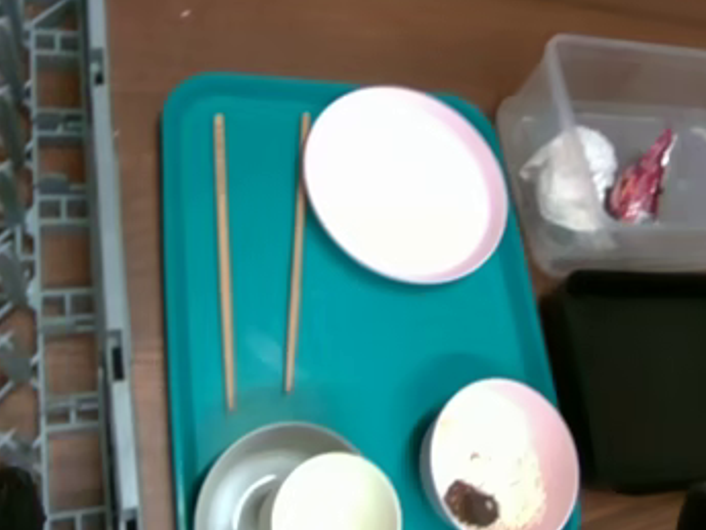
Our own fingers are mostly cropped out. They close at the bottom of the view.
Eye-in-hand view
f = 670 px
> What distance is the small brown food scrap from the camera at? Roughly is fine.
48 cm.
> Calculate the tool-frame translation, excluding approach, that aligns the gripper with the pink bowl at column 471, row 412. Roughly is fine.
8 cm right, 25 cm down.
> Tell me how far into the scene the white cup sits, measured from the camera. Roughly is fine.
38 cm.
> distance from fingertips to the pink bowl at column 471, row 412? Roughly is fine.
43 cm.
